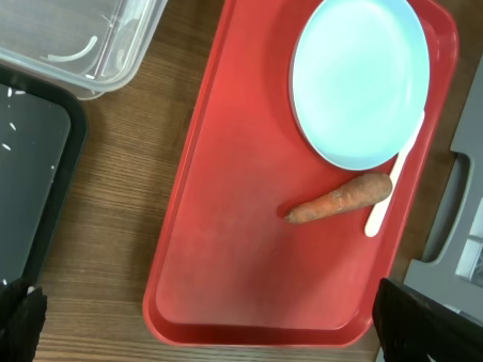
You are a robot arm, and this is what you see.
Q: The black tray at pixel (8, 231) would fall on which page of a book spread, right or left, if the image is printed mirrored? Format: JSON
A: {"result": "right"}
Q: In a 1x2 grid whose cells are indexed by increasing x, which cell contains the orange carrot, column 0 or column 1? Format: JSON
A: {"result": "column 1"}
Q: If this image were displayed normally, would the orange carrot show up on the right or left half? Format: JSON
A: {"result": "right"}
